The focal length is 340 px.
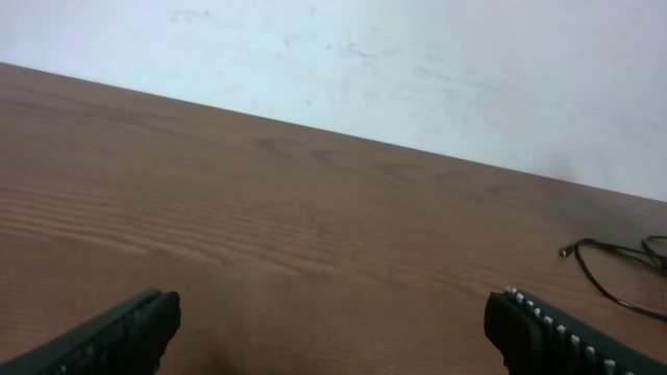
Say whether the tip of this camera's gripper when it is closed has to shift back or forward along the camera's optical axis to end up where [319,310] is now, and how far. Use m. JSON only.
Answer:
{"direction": "forward", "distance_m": 0.194}

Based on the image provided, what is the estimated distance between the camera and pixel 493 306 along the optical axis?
0.339 ft

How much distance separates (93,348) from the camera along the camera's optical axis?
6.6cm

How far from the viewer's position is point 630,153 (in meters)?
0.673

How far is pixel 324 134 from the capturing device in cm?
59.8

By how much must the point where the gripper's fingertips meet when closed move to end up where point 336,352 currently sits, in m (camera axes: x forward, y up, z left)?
(0.166, -0.094, -0.001)

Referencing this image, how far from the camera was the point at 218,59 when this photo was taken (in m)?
0.534

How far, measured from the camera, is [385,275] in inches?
13.54

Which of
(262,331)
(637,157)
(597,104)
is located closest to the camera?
(262,331)

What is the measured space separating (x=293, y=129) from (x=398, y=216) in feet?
0.833

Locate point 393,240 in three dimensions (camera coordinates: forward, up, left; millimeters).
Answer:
(395, -61, -66)

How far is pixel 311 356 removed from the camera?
0.253 meters

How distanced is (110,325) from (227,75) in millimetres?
538

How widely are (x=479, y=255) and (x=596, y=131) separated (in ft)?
1.439

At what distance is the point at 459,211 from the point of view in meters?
0.489

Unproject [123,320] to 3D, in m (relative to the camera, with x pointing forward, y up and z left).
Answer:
(0.075, -0.030, 0.048)

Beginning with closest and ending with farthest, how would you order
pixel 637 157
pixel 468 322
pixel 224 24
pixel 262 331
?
1. pixel 262 331
2. pixel 468 322
3. pixel 224 24
4. pixel 637 157

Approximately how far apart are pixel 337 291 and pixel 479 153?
46.7cm

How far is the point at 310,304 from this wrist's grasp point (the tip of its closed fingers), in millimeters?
210

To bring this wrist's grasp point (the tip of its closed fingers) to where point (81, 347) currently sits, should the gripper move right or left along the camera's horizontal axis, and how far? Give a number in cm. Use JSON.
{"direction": "left", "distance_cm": 4.7}

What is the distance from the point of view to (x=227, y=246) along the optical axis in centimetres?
32.4

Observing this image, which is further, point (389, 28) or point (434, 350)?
point (389, 28)

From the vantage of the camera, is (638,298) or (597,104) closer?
(638,298)

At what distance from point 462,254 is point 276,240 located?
22.1 centimetres

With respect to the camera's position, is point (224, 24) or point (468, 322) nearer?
point (468, 322)

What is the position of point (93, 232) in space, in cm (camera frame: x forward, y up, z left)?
(29.8, -4.0, 21.6)

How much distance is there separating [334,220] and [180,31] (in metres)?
0.377
